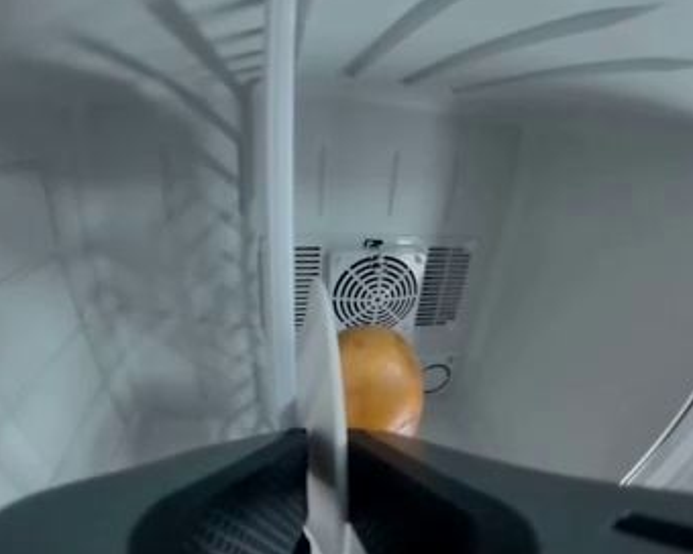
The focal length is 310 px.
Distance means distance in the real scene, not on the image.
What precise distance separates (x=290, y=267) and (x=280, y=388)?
0.170 feet

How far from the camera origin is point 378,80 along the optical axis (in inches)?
7.34

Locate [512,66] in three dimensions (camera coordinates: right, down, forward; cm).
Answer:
(7.9, -10.0, 12.0)

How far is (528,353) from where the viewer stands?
0.859 ft

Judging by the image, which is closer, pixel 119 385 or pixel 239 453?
pixel 239 453

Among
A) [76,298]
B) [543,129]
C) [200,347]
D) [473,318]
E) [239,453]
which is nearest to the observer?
[239,453]

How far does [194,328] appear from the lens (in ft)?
0.872

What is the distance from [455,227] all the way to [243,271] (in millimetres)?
195

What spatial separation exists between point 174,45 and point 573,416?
358 mm

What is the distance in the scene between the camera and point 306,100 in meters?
0.208

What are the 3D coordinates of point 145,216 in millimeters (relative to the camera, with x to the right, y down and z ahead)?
(-159, -48, 216)

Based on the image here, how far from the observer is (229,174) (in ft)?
0.715

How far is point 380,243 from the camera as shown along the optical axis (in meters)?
0.269

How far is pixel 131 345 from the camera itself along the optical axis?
255 millimetres

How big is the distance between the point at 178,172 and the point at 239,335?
0.154 meters

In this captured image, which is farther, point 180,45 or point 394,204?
point 394,204

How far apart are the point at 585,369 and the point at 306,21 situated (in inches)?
11.20

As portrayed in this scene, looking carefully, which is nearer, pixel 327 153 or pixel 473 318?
pixel 327 153

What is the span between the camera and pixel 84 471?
17.4cm

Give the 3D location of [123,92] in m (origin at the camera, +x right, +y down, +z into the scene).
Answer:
(-0.156, -0.131, 0.168)

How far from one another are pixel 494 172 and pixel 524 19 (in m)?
0.201

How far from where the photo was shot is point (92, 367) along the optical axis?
0.211 meters

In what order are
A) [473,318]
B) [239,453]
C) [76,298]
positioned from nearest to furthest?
[239,453] → [76,298] → [473,318]
